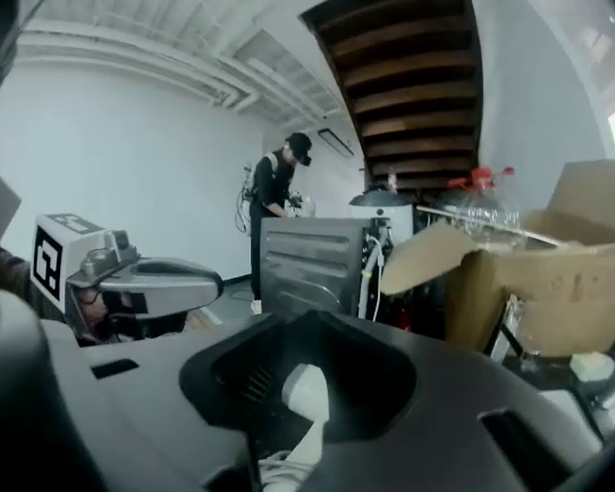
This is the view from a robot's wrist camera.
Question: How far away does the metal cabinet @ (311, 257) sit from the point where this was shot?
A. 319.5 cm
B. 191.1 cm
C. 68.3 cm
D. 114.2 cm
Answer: C

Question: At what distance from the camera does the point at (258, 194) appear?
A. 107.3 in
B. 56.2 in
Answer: B

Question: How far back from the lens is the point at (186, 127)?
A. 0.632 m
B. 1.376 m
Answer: B

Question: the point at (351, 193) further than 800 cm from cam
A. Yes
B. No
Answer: B

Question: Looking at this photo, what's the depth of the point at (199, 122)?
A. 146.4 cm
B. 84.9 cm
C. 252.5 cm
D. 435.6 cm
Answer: A

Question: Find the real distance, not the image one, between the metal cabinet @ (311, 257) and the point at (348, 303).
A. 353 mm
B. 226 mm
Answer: B

